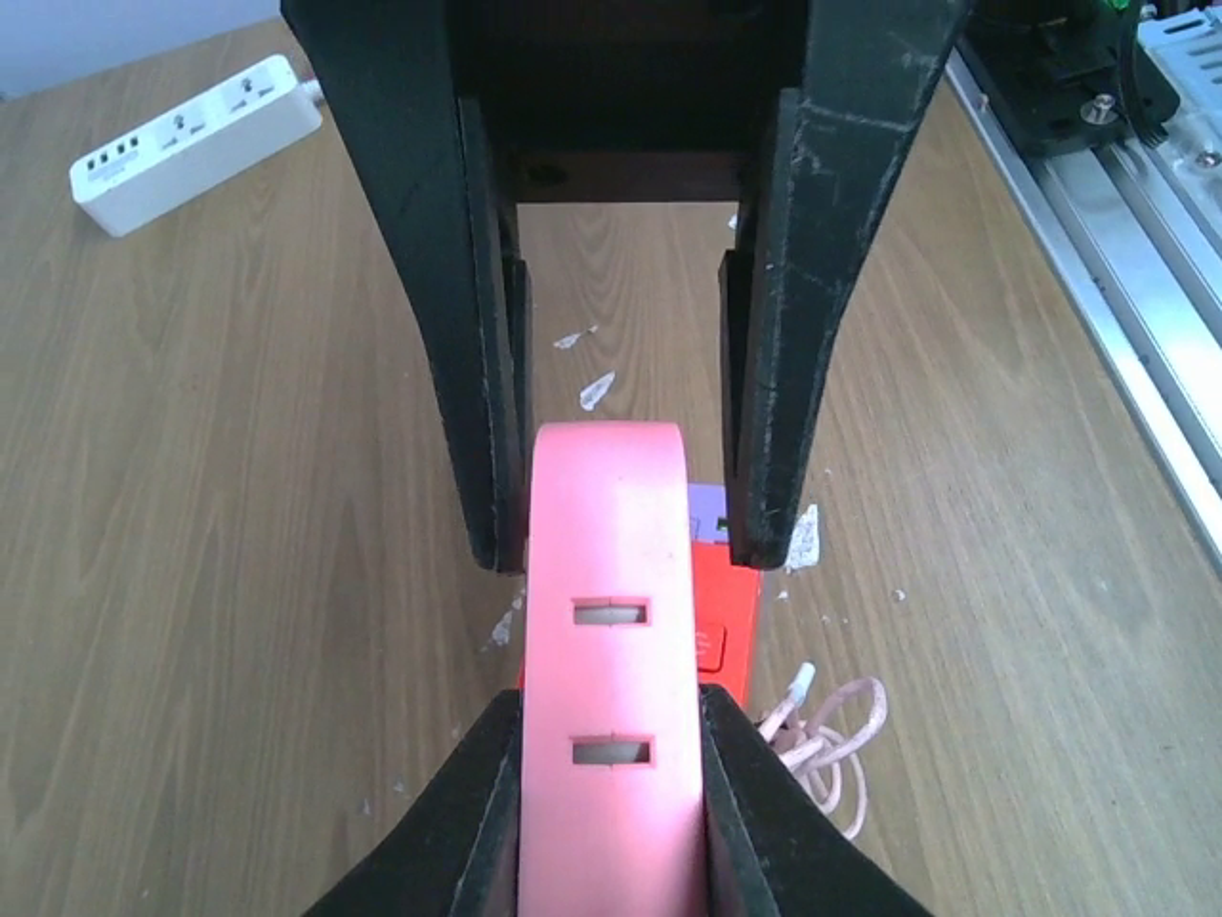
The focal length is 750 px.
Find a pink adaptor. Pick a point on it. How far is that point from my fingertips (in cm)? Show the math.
Where the fingertips would meet: pixel (614, 735), depth: about 9.5 cm
Pink adaptor: pixel (613, 784), depth: about 6.6 cm
Ahead = object depth - fingertip depth = 6.6 - 9.5 = -2.9 cm
Right of the fingertips: about 0.0 cm
Down from the fingertips: about -0.6 cm
Total distance = sqrt(ahead^2 + right^2 + down^2) = sqrt((-2.9)^2 + 0.0^2 + (-0.6)^2) = 3.0 cm
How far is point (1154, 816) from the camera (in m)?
0.23
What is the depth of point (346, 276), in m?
0.42
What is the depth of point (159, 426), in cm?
40.0
